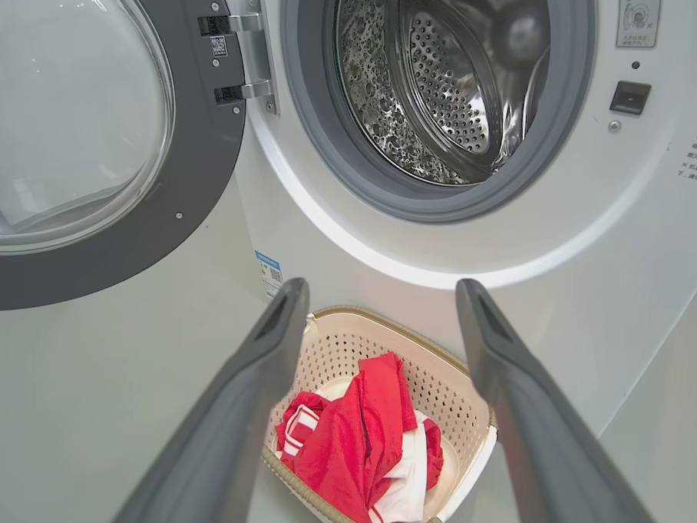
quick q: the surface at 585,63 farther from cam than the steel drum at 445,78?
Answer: no
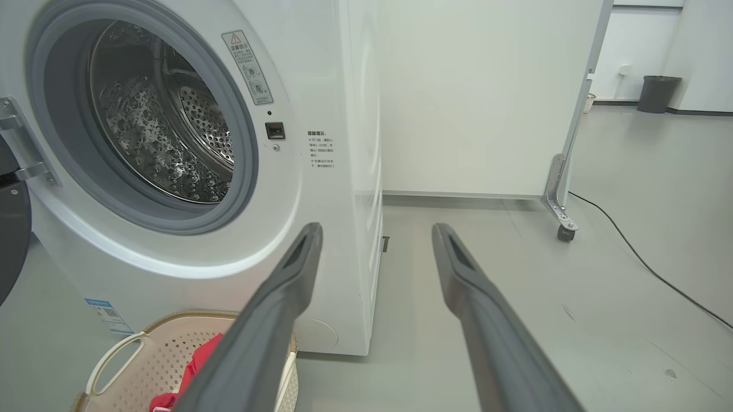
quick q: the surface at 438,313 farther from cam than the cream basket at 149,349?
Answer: yes
